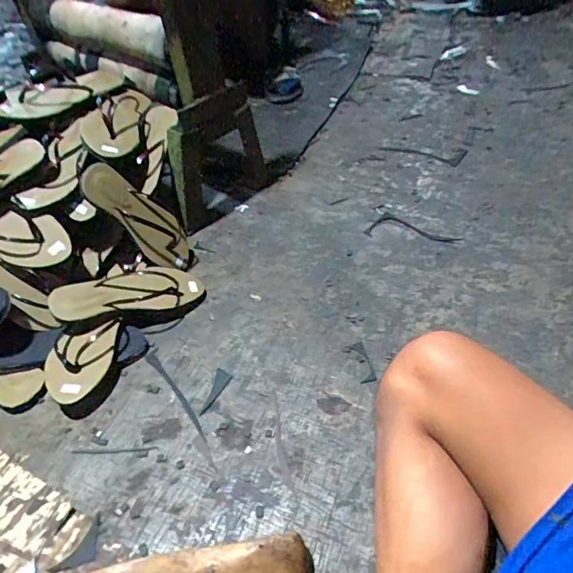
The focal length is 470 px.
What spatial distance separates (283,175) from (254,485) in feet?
2.460

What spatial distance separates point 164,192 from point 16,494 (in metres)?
0.562

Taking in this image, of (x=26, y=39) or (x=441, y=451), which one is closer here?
(x=441, y=451)

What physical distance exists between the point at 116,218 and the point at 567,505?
0.736m

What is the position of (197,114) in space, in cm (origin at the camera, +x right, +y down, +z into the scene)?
(-17.9, -34.7, 94.4)

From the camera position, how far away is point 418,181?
1.026 m

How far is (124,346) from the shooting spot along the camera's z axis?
29.79 inches

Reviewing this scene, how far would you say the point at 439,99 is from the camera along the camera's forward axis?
4.124 ft

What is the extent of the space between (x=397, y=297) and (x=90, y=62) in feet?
2.856

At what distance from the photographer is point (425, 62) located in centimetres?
145.8

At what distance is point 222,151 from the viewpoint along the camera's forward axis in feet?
3.338

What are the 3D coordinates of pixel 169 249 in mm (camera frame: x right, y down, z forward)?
(-216, -69, 868)

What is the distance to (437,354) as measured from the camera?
435mm

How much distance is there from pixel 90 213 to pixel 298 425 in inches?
19.60

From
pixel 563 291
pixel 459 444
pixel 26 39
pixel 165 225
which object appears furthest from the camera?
pixel 26 39

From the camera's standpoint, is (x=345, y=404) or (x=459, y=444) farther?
(x=345, y=404)

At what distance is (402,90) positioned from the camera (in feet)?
4.477

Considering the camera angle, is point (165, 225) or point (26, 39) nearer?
point (165, 225)

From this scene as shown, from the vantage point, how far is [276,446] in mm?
626

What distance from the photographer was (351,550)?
0.529 m

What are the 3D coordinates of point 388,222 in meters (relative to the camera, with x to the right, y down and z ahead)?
(0.205, -0.129, 0.948)

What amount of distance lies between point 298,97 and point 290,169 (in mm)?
295

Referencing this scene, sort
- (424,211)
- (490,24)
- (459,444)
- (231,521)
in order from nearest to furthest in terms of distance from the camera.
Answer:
(459,444), (231,521), (424,211), (490,24)
